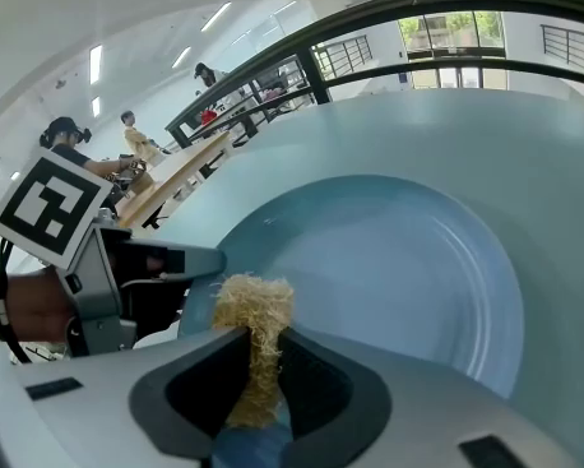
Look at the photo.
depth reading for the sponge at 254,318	10.2 centimetres
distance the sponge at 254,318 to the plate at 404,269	11.8 centimetres
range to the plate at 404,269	14.2 centimetres
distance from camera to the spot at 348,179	19.6 centimetres
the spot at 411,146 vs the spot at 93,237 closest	the spot at 93,237
